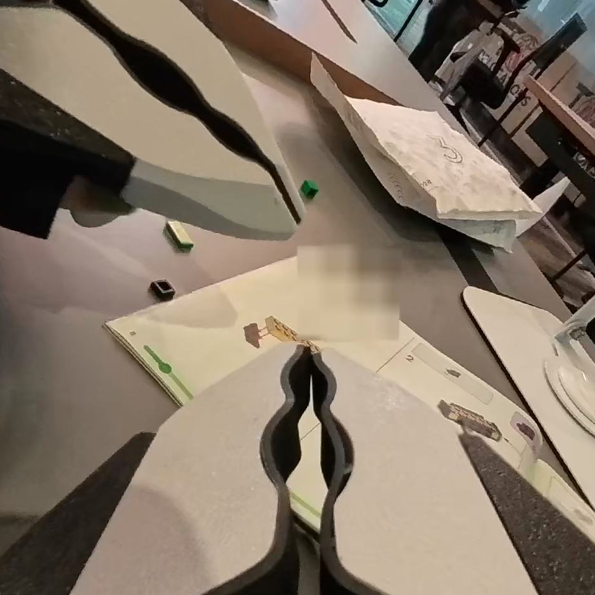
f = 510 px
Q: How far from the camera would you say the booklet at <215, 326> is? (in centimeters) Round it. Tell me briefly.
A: Around 23cm.
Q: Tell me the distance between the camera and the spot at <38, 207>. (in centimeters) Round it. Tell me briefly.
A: Close to 15cm.
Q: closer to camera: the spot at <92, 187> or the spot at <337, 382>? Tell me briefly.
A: The spot at <337, 382> is closest.
